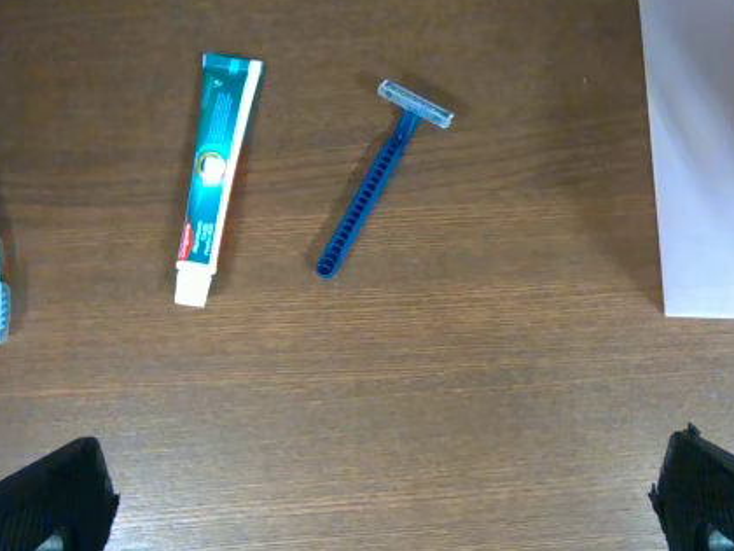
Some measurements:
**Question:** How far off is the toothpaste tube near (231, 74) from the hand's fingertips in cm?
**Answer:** About 28.7 cm

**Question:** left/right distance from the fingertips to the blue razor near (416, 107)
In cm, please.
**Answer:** Right by 1.6 cm

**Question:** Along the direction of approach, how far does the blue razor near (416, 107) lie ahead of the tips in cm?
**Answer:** About 25.1 cm

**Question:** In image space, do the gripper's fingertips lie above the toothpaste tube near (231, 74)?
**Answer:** No

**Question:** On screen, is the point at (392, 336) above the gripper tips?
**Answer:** Yes

